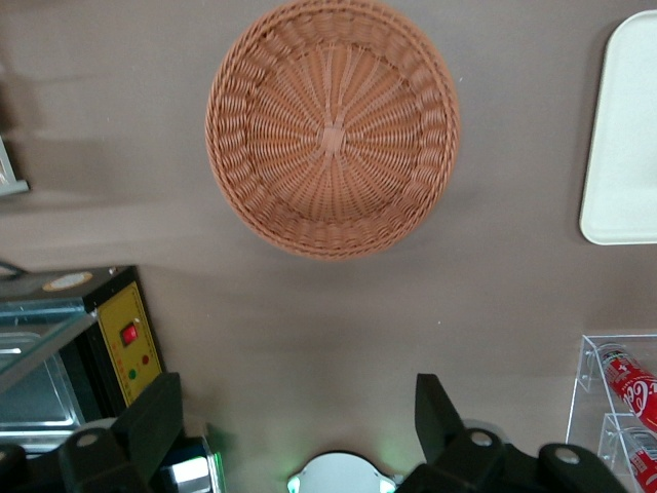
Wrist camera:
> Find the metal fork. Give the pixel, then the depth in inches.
The camera can't see the metal fork from here.
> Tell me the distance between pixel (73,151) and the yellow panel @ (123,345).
A string stretched from pixel (73,151) to the yellow panel @ (123,345) would measure 11.0 in.
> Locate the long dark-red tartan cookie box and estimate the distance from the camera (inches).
I'd need a view that shows the long dark-red tartan cookie box, and this one doesn't.
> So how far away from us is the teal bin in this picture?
I can't spot any teal bin.
